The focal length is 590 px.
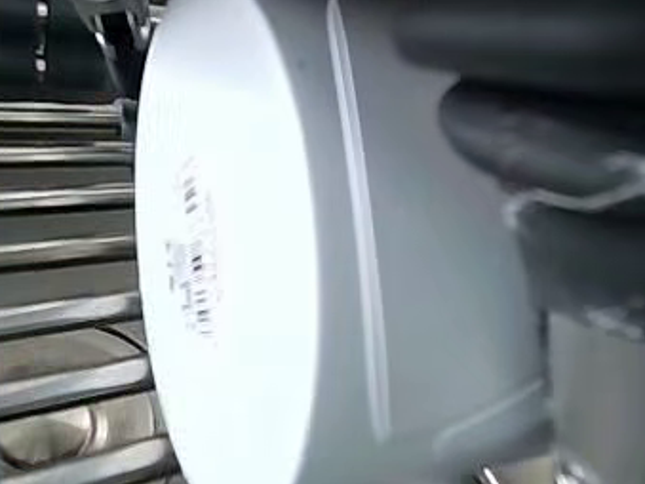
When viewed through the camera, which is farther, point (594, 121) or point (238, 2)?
point (238, 2)

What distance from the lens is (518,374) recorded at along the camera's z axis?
6.6 cm

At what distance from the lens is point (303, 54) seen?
6.2 centimetres

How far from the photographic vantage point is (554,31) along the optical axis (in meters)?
0.045

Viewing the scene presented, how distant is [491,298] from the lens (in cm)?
6.3

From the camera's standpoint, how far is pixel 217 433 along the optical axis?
0.274 ft

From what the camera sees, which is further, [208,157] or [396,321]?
[208,157]

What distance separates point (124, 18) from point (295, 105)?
96 mm

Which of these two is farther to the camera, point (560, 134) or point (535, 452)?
point (535, 452)

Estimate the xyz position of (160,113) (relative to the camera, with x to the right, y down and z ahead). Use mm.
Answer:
(-28, -22, 100)

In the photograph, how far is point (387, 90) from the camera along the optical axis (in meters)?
0.061

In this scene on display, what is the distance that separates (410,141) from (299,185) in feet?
0.040

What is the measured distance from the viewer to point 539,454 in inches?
2.94

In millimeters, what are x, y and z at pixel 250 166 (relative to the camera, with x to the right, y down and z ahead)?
(-9, -9, 72)

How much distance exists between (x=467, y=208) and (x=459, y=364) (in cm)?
1.7

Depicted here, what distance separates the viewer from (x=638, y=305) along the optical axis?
4.8cm

